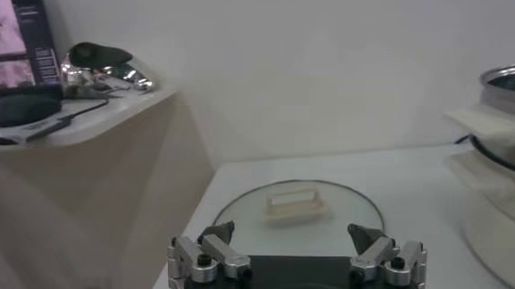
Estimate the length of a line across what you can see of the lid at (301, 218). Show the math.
True size ≈ 28.2 cm
Endpoints: (217, 218), (382, 218)
Size in the image = 382 − 217 = 165 px
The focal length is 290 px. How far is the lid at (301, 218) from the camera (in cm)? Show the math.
Distance from the camera = focal length × true size / size in the image = 290 × 28.2 / 165 = 49.6 cm
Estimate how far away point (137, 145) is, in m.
0.75
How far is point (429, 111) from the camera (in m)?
0.67
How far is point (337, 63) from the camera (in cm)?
64.5
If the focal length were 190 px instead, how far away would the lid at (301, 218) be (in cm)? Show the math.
Distance from the camera = focal length × true size / size in the image = 190 × 28.2 / 165 = 32.5 cm
